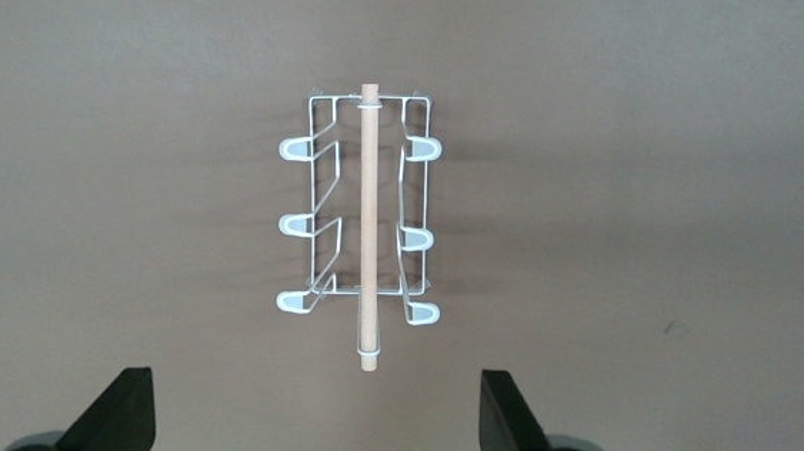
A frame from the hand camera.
Only counting the approach direction, the pale bare wooden dowel is forward of the fingertip plane by 29 centimeters.
Per the wrist feed, pointing the jaws at the pale bare wooden dowel needs a move up.
With respect to the fingers, the pale bare wooden dowel is located on the right.
